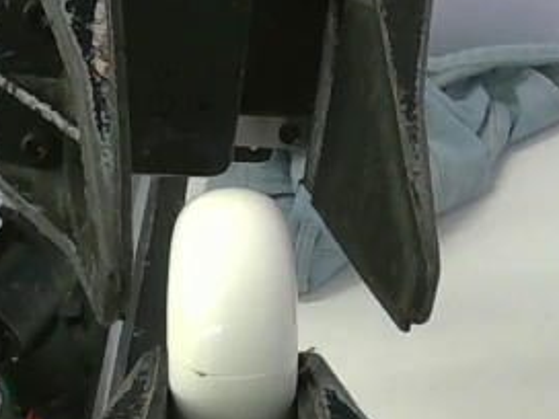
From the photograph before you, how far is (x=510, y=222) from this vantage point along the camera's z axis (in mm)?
625

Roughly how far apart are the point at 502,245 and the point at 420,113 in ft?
1.554

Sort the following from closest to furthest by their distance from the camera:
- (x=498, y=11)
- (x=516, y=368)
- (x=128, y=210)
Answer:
(x=128, y=210) → (x=516, y=368) → (x=498, y=11)

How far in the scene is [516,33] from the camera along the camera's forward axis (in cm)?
73.8

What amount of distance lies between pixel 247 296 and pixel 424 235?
41mm

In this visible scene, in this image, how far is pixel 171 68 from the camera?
195 mm

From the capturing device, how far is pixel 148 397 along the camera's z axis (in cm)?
11.7

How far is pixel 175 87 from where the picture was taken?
19.7cm

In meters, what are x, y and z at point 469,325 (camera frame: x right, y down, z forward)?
(0.131, 0.081, 0.555)

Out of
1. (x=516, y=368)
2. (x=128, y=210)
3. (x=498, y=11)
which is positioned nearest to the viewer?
(x=128, y=210)

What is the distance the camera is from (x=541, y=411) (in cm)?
49.3

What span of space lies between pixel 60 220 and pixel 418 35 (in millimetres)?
81

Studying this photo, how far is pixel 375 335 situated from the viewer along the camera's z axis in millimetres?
565

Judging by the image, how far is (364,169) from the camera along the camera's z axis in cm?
16.6

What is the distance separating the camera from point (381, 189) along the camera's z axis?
0.158 meters

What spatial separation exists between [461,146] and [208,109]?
0.469m

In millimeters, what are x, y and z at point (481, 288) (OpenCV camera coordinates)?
(145, 58, 579)

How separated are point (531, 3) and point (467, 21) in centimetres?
5.5

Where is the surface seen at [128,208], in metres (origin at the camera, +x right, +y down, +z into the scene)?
(-0.025, 0.000, 0.133)

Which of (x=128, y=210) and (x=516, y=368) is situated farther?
(x=516, y=368)

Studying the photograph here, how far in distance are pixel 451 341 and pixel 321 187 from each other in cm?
38.3
